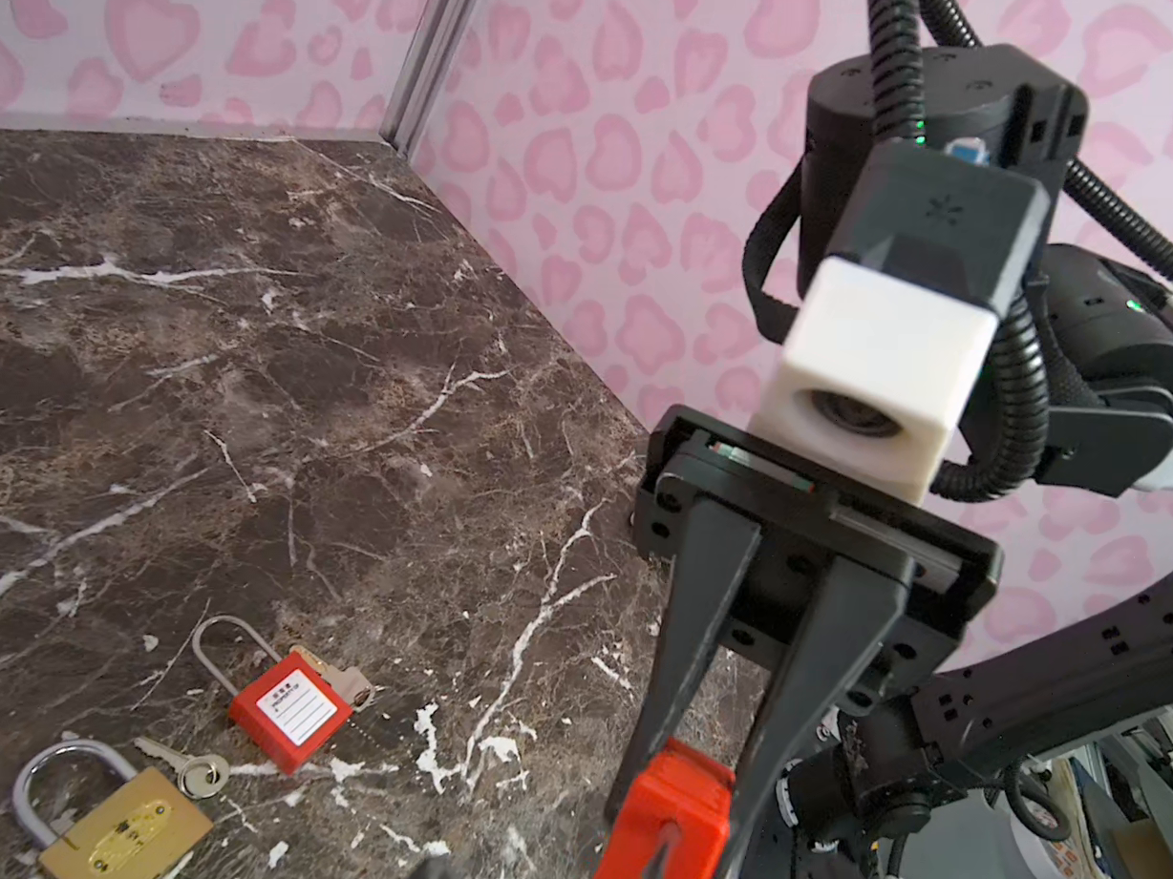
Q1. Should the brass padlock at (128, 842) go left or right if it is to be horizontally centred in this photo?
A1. right

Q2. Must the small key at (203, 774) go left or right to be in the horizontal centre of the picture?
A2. right

